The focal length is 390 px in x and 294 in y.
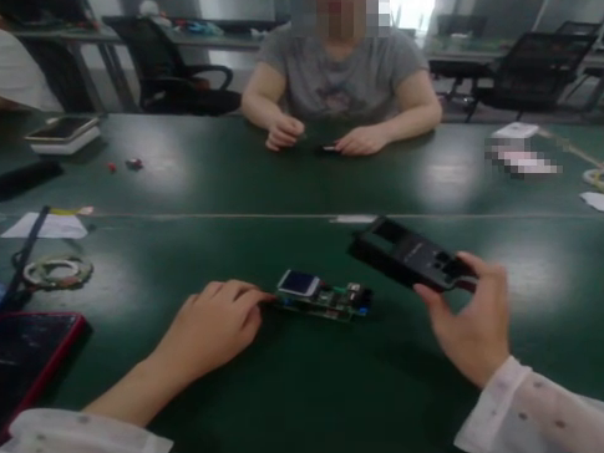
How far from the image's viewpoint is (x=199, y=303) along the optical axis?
0.38 meters

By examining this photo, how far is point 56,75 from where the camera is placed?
299.9 cm

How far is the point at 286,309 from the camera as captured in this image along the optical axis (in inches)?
15.81

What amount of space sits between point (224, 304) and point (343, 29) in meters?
1.04

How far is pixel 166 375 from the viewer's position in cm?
29.0

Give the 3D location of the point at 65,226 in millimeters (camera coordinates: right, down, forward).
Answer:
(-346, 4, 606)

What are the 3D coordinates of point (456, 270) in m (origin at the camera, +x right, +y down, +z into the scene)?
(0.140, 0.053, 0.336)

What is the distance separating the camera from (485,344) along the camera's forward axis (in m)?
0.29

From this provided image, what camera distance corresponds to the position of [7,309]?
0.41 m

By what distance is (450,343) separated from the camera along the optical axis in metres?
0.30

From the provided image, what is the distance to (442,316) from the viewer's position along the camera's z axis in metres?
0.32

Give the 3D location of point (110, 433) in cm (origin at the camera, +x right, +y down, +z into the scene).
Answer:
(-12.3, 17.4, 22.8)

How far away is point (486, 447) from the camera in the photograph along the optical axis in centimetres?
23.8
